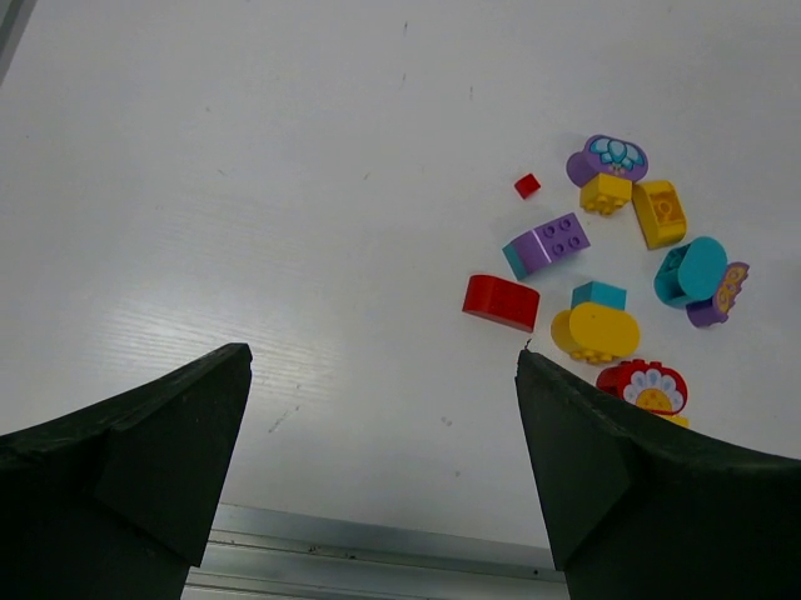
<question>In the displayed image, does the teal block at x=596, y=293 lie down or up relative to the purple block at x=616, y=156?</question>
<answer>down</answer>
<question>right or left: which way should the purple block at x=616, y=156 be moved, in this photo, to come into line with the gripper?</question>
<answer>left</answer>
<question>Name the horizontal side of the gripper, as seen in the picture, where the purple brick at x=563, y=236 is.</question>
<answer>right</answer>
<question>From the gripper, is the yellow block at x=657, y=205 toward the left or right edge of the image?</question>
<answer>right</answer>
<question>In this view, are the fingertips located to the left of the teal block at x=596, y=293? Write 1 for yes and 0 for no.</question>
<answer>1</answer>
